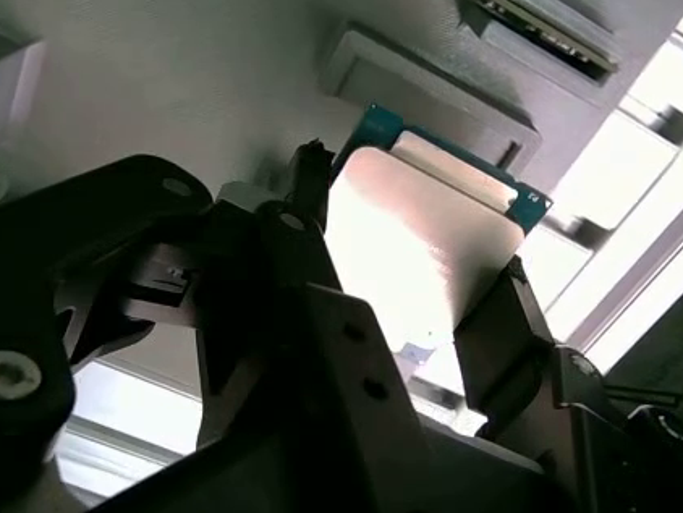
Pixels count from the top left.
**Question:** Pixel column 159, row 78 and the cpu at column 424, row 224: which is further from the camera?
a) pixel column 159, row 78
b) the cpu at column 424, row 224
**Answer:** a)

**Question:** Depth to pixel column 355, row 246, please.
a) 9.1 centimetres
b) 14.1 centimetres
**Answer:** b)

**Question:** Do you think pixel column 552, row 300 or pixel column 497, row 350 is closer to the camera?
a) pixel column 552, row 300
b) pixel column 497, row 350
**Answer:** b)

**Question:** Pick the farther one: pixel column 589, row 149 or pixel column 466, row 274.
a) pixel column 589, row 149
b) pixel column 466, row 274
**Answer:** a)

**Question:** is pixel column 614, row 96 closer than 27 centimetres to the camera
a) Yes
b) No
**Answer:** a)

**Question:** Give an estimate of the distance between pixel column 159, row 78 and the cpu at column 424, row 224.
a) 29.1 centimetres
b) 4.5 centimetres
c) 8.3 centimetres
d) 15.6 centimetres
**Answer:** c)

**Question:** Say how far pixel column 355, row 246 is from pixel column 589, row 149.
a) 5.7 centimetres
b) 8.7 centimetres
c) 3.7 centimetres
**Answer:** b)

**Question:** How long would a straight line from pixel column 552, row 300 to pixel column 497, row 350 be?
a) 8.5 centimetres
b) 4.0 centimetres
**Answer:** a)

